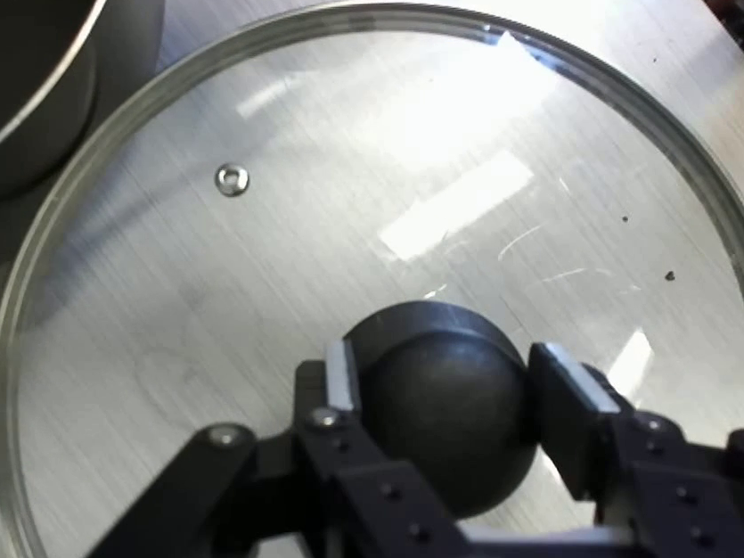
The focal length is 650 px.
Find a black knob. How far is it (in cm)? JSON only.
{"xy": [440, 367], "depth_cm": 15.2}
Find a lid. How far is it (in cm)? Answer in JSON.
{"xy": [388, 153], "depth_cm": 27.5}
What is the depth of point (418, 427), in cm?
14.9
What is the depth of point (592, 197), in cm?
28.2
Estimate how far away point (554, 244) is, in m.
0.278
